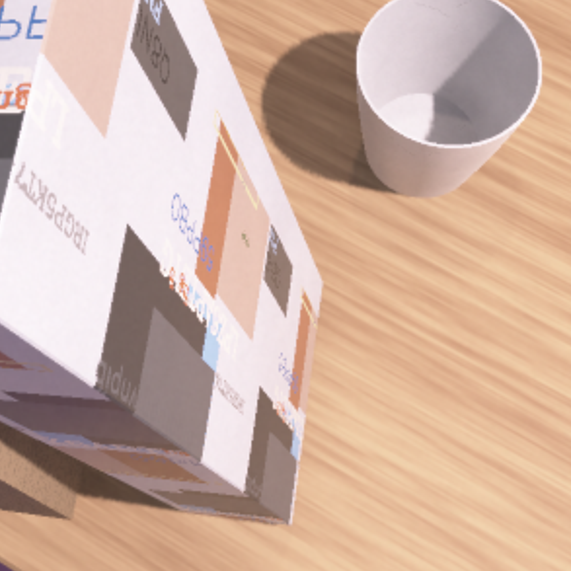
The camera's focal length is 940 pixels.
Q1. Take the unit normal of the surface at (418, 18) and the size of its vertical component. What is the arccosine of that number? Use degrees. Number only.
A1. 82

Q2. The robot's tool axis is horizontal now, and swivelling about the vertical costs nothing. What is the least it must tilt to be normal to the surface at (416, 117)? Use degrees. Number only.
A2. 90

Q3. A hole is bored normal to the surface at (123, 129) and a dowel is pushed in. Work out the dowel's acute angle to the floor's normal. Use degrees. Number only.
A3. 77

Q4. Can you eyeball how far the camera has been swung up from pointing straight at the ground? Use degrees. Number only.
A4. 20

